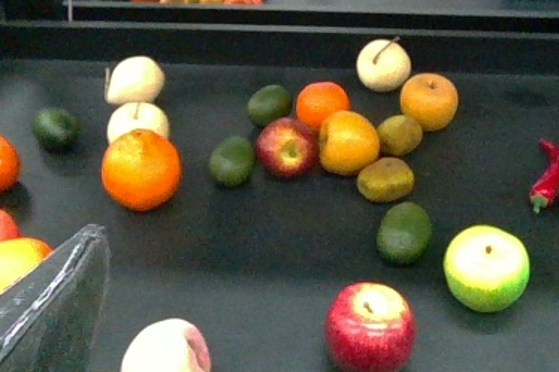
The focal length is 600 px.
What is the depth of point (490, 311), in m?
0.59
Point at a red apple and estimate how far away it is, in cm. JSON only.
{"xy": [368, 326], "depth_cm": 51.4}
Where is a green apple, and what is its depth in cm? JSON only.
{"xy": [485, 259], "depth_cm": 58.7}
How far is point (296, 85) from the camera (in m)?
1.02
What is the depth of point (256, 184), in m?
0.79
